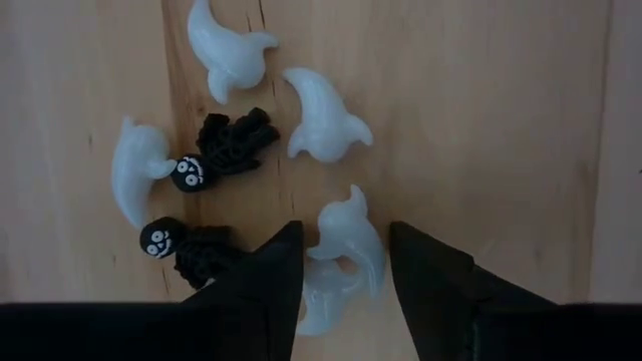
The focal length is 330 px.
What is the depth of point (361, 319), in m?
0.111
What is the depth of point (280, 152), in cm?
10.2
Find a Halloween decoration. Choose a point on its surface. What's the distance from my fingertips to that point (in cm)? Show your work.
Where the fingertips would meet: pixel (353, 240), depth ≈ 11.0 cm
Halloween decoration: pixel (231, 143), depth ≈ 9.5 cm
Forward = object depth − fingertip depth = 9.5 − 11.0 = -1.5 cm
Right of the fingertips ≈ -3.7 cm
Down from the fingertips ≈ -3.1 cm
Straight-line distance = √(forward² + right² + down²) = √((-1.5)² + (-3.7)² + (-3.1)²) = 5.1 cm
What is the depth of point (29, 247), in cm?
11.5
